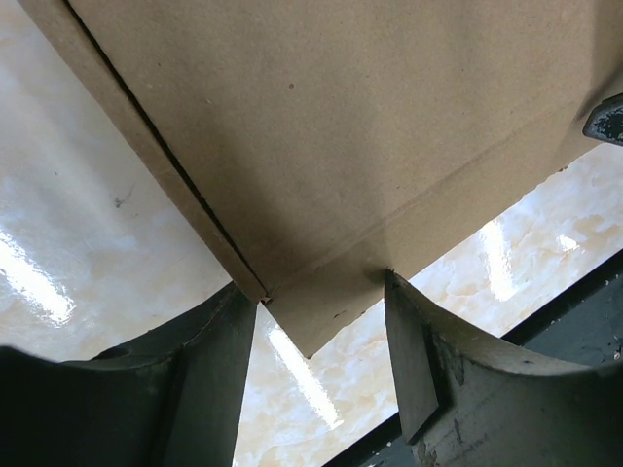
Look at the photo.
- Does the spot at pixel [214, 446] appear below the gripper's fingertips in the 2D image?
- Yes.
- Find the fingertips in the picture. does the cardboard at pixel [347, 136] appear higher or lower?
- Higher.
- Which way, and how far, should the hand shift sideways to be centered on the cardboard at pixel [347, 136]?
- Right: 0.7 cm.
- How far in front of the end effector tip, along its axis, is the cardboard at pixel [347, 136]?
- 0.6 cm.
